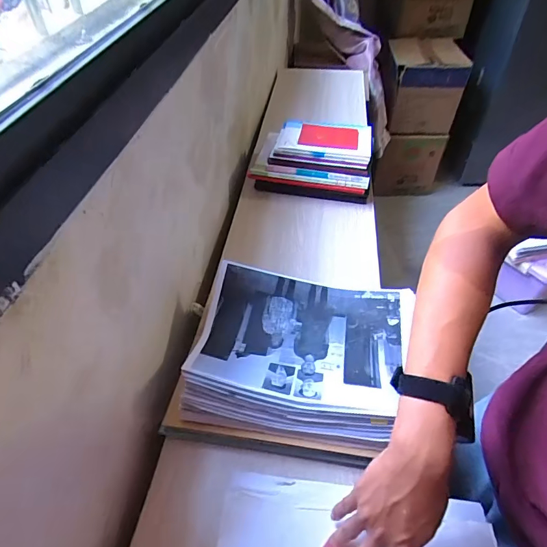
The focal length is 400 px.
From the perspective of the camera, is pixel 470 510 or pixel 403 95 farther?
pixel 403 95

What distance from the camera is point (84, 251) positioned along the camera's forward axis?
1.244 ft

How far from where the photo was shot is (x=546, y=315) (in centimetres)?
161.7

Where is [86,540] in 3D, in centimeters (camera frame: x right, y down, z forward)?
(-19.7, 28.2, 42.5)

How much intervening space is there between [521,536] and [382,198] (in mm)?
1829

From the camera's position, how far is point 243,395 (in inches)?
19.46

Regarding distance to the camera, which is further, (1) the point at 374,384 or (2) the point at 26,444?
(1) the point at 374,384

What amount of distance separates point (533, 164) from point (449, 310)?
0.484 ft

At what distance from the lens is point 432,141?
1958 mm

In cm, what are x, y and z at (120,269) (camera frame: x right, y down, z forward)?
(-17.1, -0.4, 45.1)

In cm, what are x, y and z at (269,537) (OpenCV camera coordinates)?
(-0.5, 29.1, 44.5)

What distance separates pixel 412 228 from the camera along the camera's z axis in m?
2.045

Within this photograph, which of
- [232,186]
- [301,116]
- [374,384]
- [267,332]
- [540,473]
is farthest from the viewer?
[301,116]

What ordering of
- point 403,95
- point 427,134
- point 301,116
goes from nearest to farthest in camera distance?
point 301,116, point 403,95, point 427,134

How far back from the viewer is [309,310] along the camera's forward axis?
60.0 cm

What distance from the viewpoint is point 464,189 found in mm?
2178

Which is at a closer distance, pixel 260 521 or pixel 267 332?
pixel 260 521

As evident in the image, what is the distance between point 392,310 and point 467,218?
215 mm

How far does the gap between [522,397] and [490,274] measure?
0.616ft

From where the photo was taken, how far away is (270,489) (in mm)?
480

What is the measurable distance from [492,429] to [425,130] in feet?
5.551

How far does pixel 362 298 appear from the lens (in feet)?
2.000

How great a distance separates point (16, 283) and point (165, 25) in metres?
0.426
